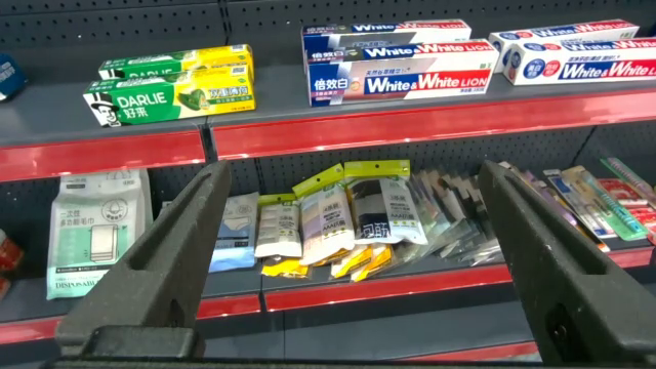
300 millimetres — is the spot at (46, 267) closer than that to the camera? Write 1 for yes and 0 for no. 0
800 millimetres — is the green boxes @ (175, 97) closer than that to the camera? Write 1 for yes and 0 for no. 1
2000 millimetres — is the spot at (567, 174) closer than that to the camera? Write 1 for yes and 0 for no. 1
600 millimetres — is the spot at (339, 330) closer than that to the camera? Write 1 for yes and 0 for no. 0
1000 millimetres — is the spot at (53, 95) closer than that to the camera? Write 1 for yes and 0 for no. 1
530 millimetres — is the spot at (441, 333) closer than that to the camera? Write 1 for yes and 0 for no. 0
